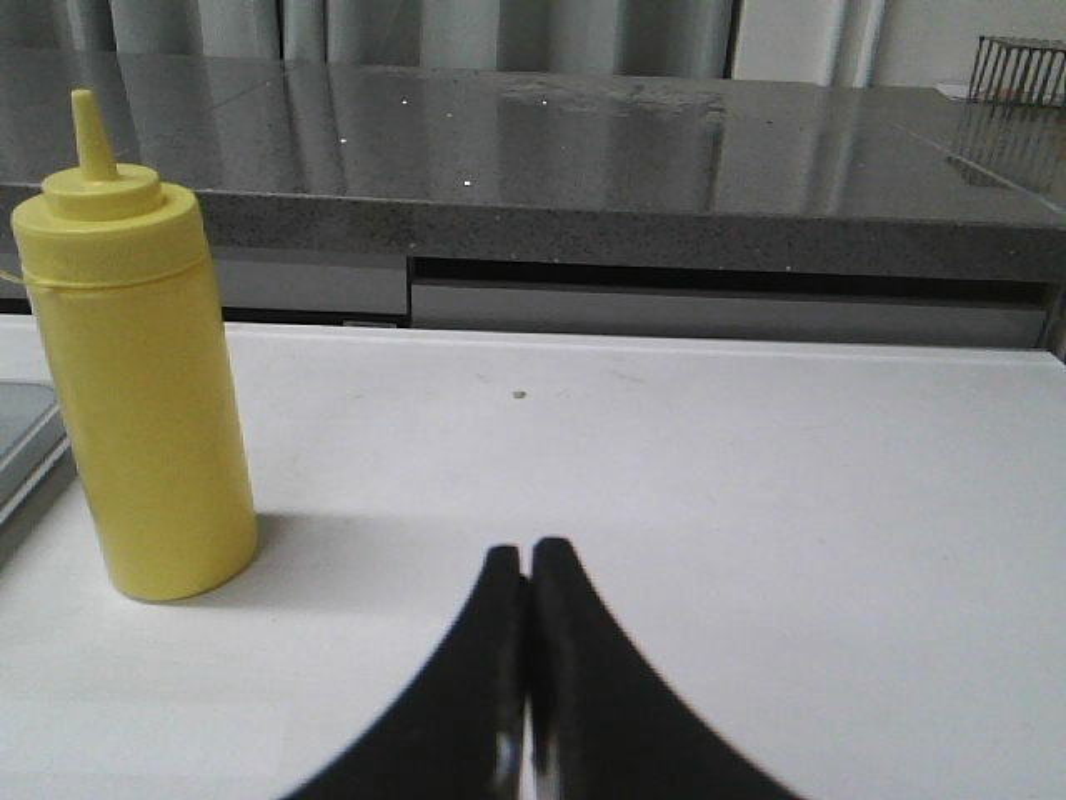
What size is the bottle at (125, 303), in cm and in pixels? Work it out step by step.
Real span ≈ 19.8 cm
Edges: (73, 93), (198, 592)
Span in the image = √((198 - 73)² + (592 - 93)²) = 514 px
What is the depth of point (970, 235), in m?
0.541
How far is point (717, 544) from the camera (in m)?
0.391
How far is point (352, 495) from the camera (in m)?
0.416
